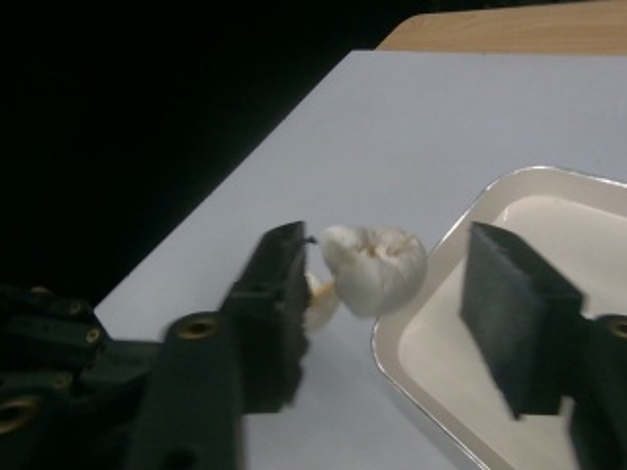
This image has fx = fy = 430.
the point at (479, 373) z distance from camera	8.0 inches
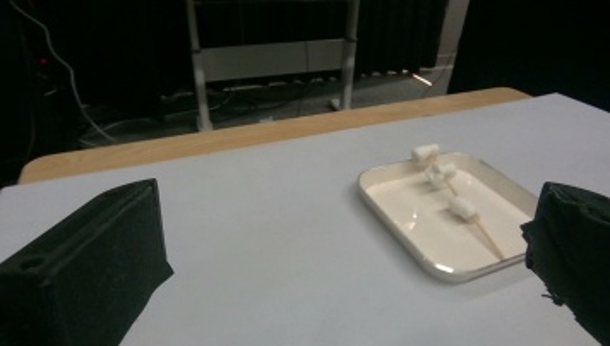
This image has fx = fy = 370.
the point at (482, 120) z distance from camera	20.8 inches
